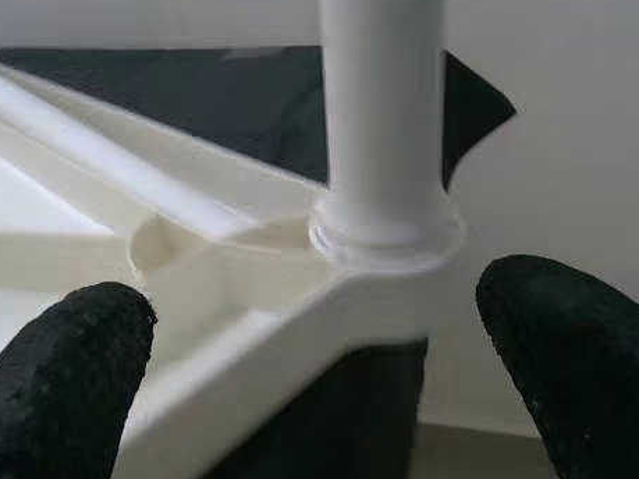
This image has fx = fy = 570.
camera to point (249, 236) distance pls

It's about 0.229 metres away.

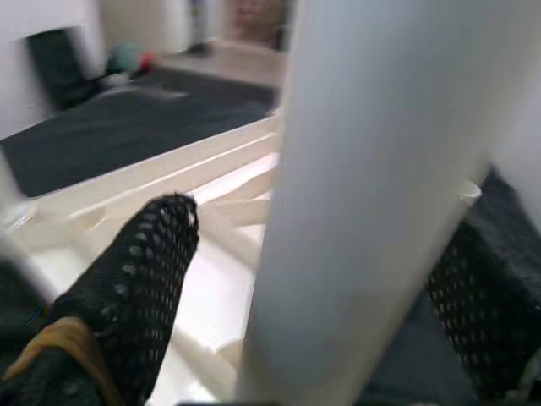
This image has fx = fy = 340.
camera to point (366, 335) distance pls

It's about 0.078 metres away.

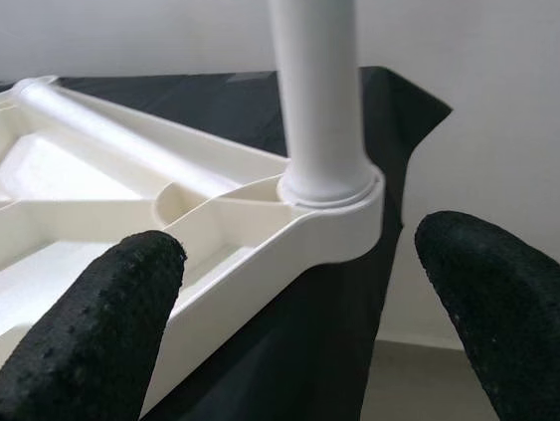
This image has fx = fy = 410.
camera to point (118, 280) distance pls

It's about 0.073 metres away.

